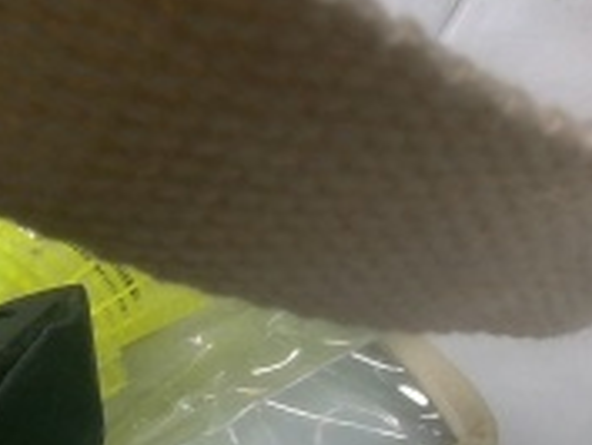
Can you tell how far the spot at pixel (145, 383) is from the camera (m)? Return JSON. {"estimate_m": 0.174}
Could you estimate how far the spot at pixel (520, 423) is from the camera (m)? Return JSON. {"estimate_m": 0.180}
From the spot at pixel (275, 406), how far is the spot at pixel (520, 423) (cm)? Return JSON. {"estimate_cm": 6.3}
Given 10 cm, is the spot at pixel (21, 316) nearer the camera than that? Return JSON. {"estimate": true}
